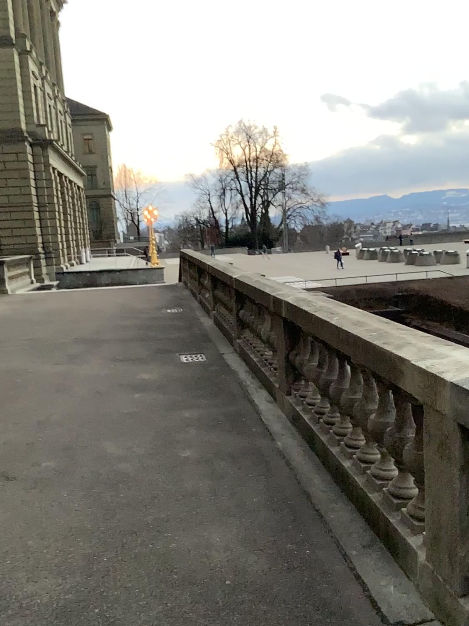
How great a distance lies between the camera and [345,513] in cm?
379

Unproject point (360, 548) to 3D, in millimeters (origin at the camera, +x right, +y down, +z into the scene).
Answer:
(649, 1207, 3371)

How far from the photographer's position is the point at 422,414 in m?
2.74

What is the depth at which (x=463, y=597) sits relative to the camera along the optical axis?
99.6 inches

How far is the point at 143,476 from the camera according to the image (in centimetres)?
448

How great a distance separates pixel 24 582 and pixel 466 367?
2.27m

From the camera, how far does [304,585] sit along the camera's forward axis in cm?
305

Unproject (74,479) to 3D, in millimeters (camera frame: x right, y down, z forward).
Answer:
(-1083, 1128, 4436)

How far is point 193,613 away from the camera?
285 centimetres

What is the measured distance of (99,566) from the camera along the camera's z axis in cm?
328

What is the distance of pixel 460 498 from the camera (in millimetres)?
2509

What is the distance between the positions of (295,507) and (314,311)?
1.29 meters

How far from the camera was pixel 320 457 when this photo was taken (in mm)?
4650

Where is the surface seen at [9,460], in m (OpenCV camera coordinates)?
(-1.65, 1.08, 4.80)
